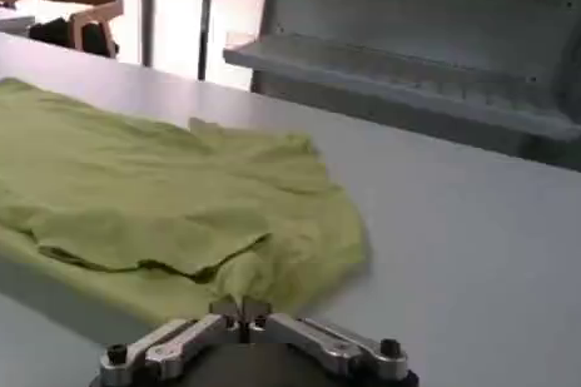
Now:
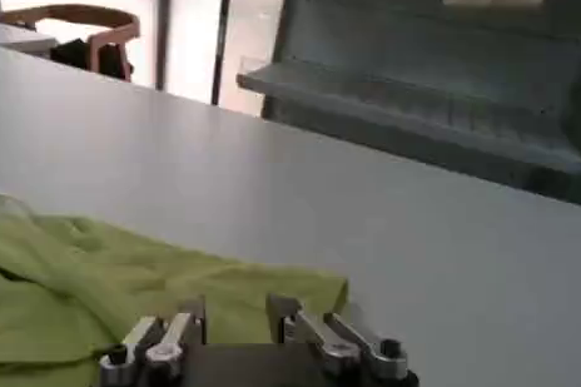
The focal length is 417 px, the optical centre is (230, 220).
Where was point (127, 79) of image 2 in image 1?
[112, 57]
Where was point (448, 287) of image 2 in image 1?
[442, 252]
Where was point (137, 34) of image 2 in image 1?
[120, 12]
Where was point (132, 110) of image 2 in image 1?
[116, 86]
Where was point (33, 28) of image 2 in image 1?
[12, 7]
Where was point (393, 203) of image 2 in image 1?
[385, 171]
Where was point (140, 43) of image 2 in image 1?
[125, 20]
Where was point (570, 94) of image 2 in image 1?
[560, 60]
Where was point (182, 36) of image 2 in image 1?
[166, 13]
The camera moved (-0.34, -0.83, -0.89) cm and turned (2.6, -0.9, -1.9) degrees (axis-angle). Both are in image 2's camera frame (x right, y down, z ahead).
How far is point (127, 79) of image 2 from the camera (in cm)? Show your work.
Match in image 1: (112, 57)
Lens distortion: small
With the camera's turn undone = (112, 57) rotated by (-2.6, 0.9, 1.9) degrees = (126, 75)
Shift in y = 75 - 79 = -4 px, too small to triangulate
Depth ~ 184.9 cm
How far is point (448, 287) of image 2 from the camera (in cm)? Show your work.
Match in image 1: (442, 252)
Lens distortion: small
With the camera's turn undone = (442, 252) rotated by (-2.6, 0.9, 1.9) degrees = (450, 279)
Shift in y = 279 - 287 = -8 px, too small to triangulate
Depth ~ 35.0 cm
